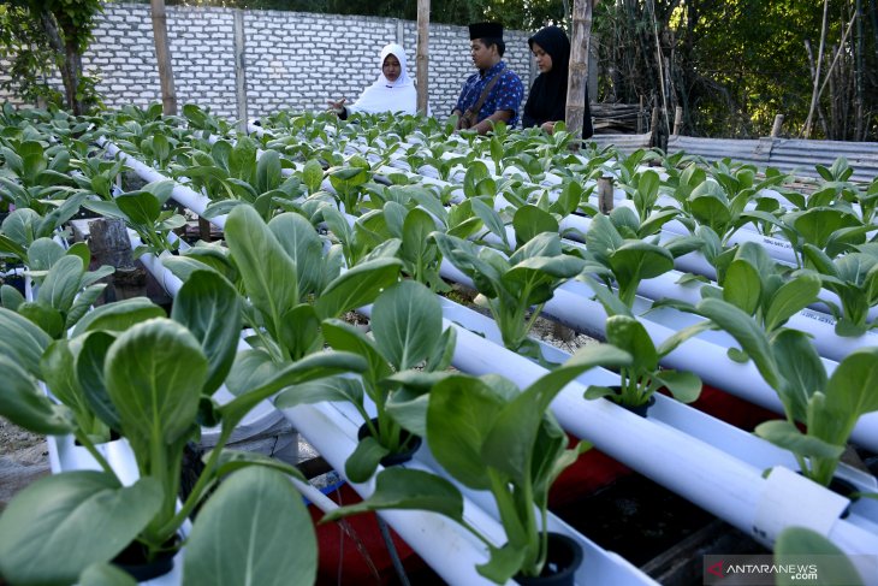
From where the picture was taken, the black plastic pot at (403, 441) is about 1138 millimeters away.
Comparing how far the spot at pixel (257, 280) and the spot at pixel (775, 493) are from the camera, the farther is the spot at pixel (257, 280).
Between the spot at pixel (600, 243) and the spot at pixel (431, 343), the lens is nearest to the spot at pixel (431, 343).
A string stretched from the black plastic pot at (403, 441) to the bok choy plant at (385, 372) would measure 80 millimeters.
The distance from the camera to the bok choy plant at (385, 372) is 1115 millimeters.
